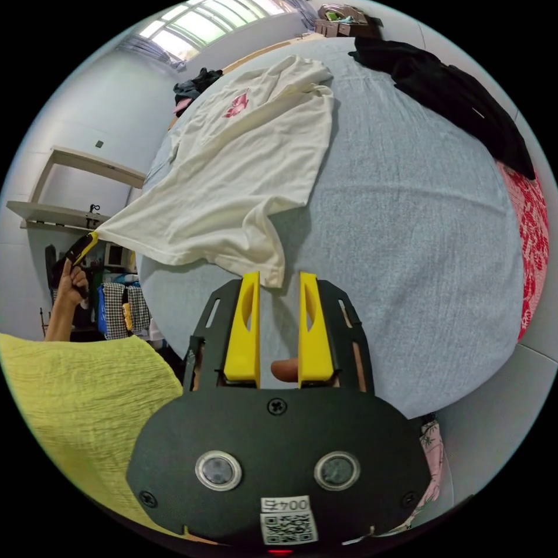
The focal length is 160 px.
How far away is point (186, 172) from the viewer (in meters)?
0.41

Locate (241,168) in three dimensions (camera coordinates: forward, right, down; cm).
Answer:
(31.7, -8.5, -25.0)

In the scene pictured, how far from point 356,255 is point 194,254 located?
13.04 inches

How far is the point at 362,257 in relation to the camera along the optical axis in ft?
0.69

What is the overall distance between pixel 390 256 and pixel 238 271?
9.82 inches

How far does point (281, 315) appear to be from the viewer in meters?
0.26

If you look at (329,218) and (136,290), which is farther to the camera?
(136,290)

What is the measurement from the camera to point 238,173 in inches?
12.59

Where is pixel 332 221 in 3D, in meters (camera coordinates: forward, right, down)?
(0.231, 0.080, -0.087)

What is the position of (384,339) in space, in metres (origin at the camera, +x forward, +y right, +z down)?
(0.188, 0.146, 0.082)

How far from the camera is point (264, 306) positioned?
0.27 metres

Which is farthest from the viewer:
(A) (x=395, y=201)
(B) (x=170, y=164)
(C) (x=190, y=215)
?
(B) (x=170, y=164)

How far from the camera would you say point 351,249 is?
217 mm

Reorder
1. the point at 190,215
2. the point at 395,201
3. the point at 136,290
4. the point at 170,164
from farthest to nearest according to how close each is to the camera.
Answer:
the point at 136,290 → the point at 170,164 → the point at 190,215 → the point at 395,201

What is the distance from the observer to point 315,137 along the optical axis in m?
0.24

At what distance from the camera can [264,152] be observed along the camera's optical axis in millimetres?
293

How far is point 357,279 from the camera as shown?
8.34 inches

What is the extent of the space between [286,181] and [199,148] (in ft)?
1.33

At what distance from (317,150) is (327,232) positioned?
0.17 metres

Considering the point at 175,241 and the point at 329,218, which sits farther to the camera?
the point at 175,241

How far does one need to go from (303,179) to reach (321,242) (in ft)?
0.40

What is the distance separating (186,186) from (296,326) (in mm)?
501

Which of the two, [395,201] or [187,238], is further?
[187,238]
